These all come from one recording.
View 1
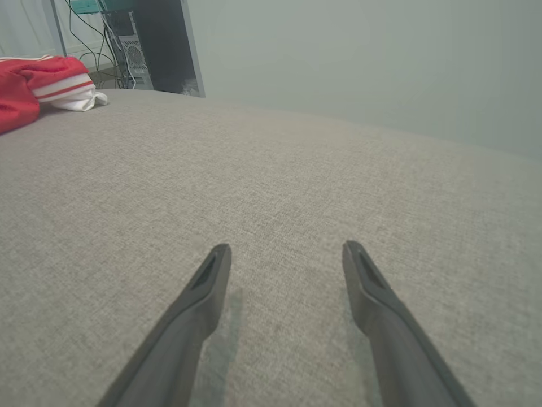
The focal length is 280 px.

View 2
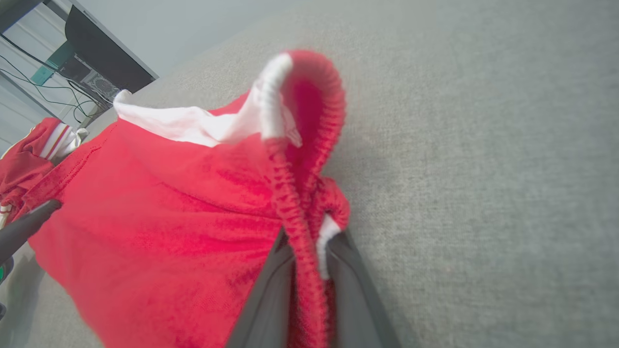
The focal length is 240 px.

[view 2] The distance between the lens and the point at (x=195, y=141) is 6.2 inches.
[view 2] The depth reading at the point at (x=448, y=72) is 4.4 inches.
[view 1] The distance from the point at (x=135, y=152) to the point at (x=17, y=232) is 4.0 inches.
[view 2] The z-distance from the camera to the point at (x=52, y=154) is 14.8 inches.
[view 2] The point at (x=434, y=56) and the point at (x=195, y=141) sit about 5.8 inches from each other.
